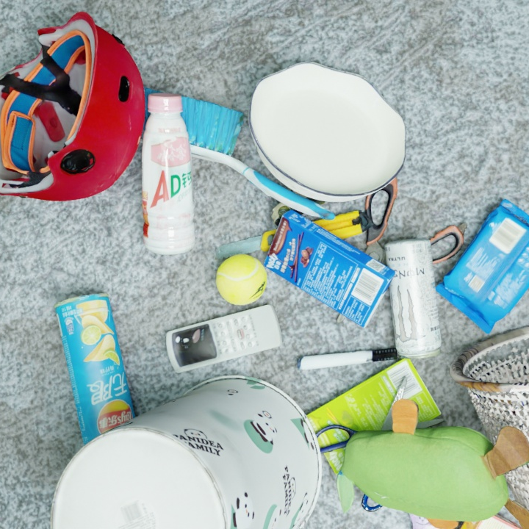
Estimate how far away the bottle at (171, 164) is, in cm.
85.0
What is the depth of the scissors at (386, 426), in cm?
84.0
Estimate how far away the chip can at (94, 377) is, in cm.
86.5
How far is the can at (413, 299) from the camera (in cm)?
84.8
